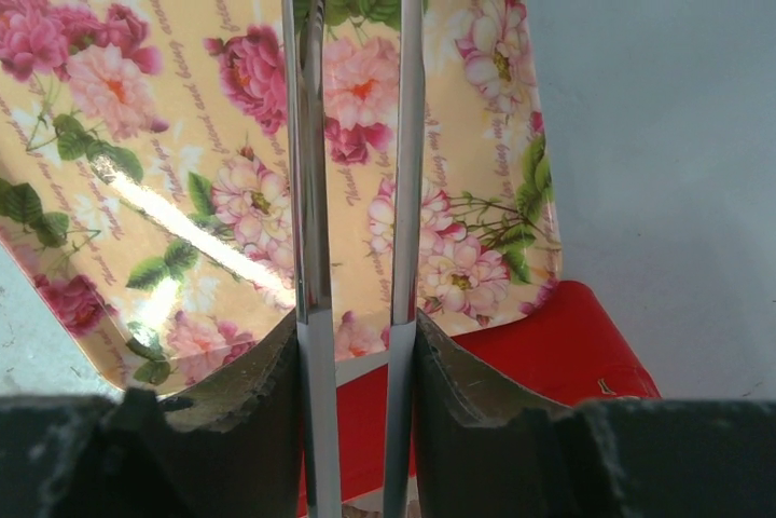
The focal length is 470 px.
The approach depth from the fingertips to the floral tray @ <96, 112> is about 7.2 centimeters.
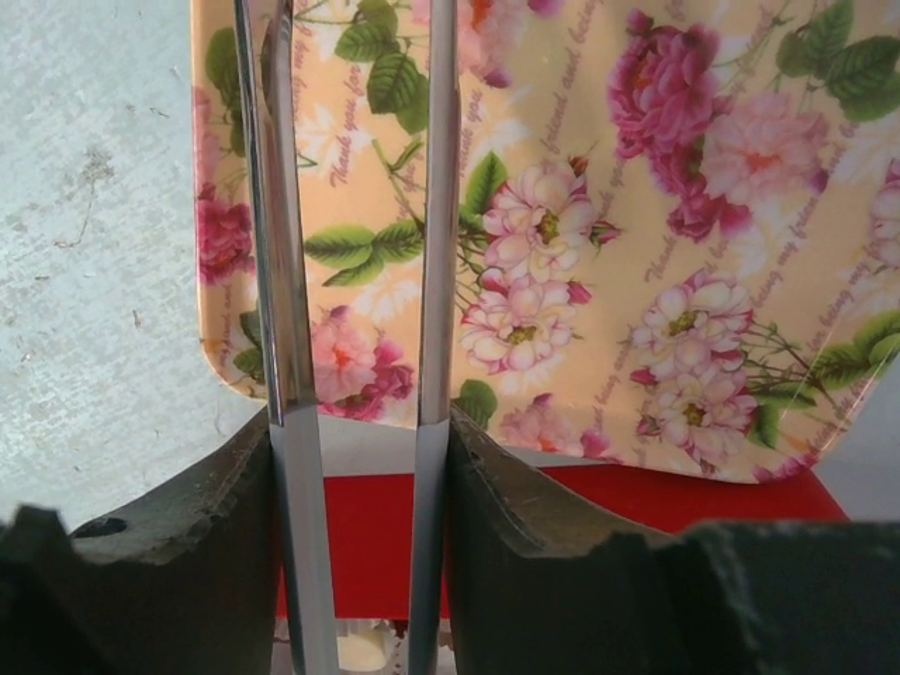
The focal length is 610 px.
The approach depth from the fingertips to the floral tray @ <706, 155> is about 6.7 centimeters.
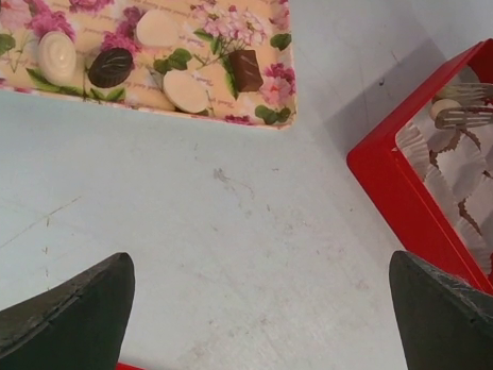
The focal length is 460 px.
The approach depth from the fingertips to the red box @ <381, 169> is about 21.9 centimeters.
